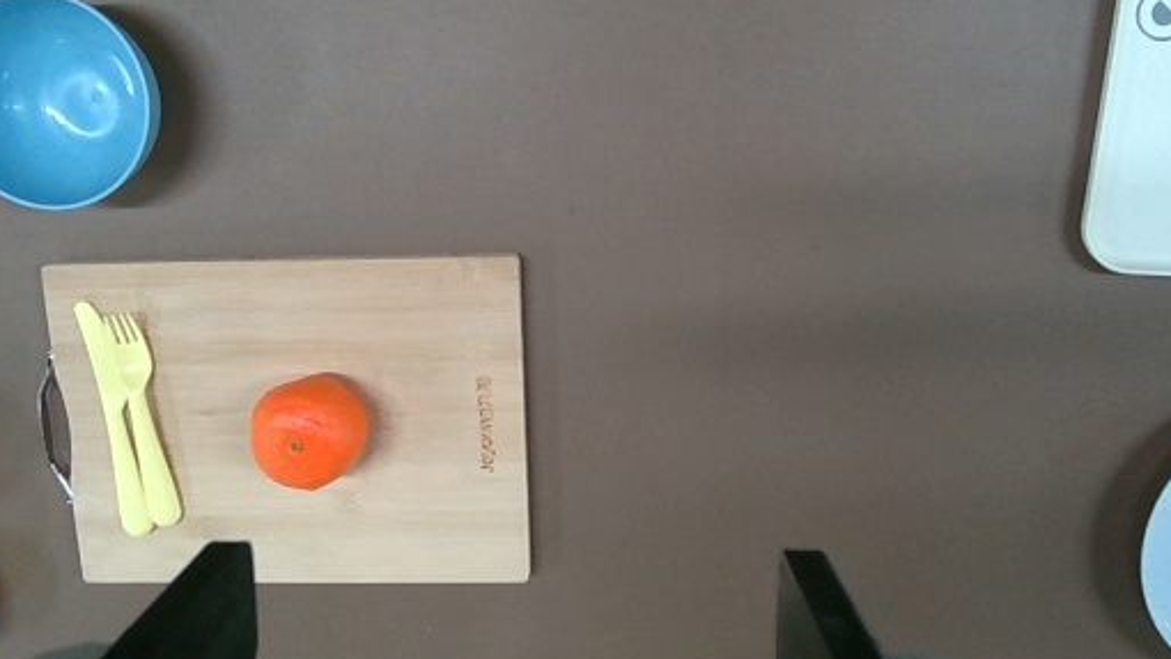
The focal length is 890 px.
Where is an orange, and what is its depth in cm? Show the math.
Pixel: (308, 423)
Edges: (251, 431), (370, 431)
Size in pixels = 370 - 251 = 119 px
Actual size ≈ 7.6 cm
Distance = focal length * actual size / size in pixels = 890 * 7.6 / 119 = 56.8 cm
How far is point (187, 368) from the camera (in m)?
0.619
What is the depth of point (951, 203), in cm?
60.3
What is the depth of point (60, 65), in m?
0.579
